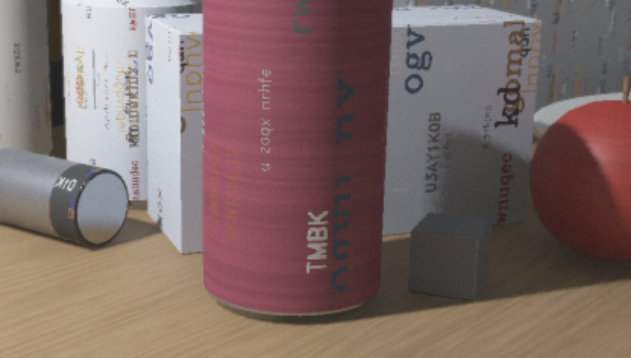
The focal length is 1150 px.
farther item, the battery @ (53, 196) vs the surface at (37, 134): The surface at (37, 134).
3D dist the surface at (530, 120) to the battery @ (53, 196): 8.3 in.
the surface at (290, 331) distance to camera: 15.6 in.
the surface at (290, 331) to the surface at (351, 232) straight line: 1.6 in.
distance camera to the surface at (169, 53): 18.4 in.
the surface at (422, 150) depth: 19.7 in.
